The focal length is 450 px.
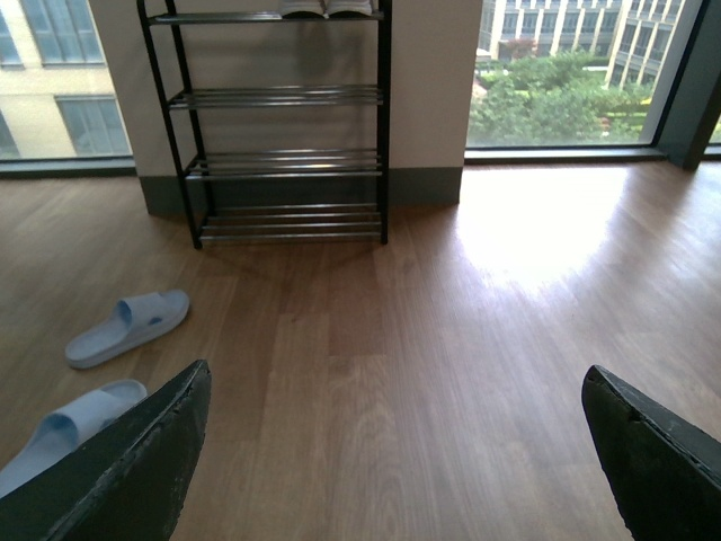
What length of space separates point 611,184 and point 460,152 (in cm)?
61.2

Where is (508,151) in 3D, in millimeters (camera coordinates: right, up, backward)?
(559, 470, -1690)

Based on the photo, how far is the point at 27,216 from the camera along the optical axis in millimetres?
1319

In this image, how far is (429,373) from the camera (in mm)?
780

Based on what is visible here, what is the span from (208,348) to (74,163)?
45.80 inches

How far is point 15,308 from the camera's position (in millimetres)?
936

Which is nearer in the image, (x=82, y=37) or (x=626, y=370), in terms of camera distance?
(x=626, y=370)

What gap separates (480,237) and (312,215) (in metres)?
0.480

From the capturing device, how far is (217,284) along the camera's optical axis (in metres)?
1.015

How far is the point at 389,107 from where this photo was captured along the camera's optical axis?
109.6 centimetres

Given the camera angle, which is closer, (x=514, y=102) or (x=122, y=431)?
(x=122, y=431)

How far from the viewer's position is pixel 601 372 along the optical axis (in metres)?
0.094

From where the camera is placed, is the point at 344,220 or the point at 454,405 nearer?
the point at 454,405

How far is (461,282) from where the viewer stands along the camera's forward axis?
1.021 metres

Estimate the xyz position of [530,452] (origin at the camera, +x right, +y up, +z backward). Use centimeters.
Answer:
(24.8, -25.9, -65.3)

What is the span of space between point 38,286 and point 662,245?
1.528m

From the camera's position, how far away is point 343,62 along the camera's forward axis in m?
1.130
